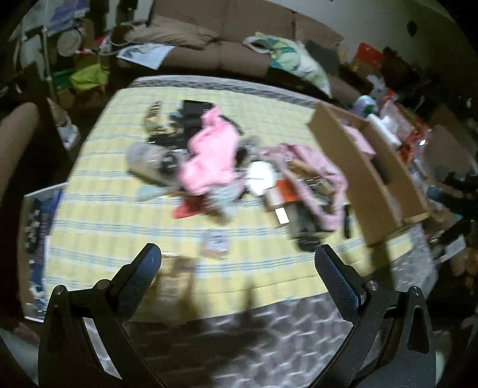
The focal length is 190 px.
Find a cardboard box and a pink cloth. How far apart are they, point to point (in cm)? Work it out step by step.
Cardboard box: pixel (370, 198), depth ≈ 28.4 cm
Pink cloth: pixel (213, 144), depth ≈ 24.6 cm
Difference in the image plane ≈ 29.6 cm
Depth difference = 28.4 - 24.6 = 3.8 cm
Straight-line distance = sqrt(difference in the image plane^2 + depth difference^2) = sqrt(29.6^2 + 3.8^2) = 29.8 cm
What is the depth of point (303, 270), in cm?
23.3
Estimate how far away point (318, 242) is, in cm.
25.2
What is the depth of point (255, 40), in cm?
94.5
